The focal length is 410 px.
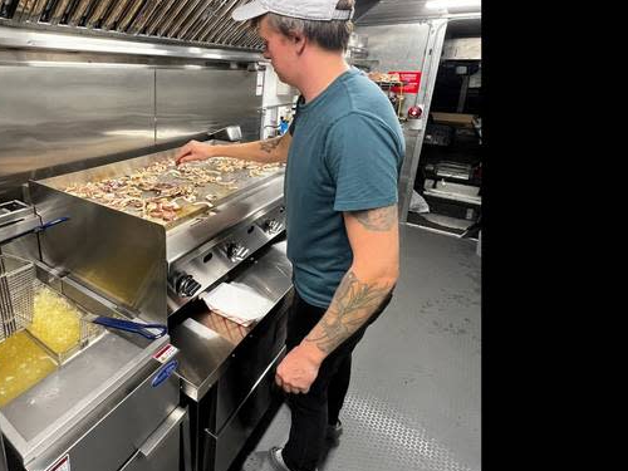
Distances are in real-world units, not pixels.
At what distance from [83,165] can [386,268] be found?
1.53 meters

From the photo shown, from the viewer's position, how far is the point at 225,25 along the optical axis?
2.48 meters

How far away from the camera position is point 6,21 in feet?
4.13

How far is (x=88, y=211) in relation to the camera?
1322 mm

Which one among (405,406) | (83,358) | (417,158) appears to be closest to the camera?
(83,358)

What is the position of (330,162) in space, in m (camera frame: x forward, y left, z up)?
(1.25, -0.05, 0.21)

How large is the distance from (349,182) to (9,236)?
3.36 feet

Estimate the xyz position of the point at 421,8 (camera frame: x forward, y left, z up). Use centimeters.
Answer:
(433, -104, 225)

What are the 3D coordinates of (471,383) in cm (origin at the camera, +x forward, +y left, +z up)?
(291, -83, -82)

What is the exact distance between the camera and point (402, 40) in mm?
4501

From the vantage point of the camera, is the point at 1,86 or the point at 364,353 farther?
the point at 364,353

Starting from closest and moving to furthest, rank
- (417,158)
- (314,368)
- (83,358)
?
(83,358) → (314,368) → (417,158)

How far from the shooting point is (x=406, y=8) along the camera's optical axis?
14.3 ft

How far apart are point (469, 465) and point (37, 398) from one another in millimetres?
2021

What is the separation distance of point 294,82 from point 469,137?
4.28 meters

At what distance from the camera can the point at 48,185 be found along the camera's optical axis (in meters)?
1.59

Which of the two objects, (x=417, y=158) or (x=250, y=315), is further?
(x=417, y=158)

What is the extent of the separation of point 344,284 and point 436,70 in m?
3.86

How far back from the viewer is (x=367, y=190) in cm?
120

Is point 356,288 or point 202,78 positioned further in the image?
point 202,78

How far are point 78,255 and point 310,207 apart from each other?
34.2 inches

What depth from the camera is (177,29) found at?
7.05 ft

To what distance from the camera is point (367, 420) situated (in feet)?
7.98
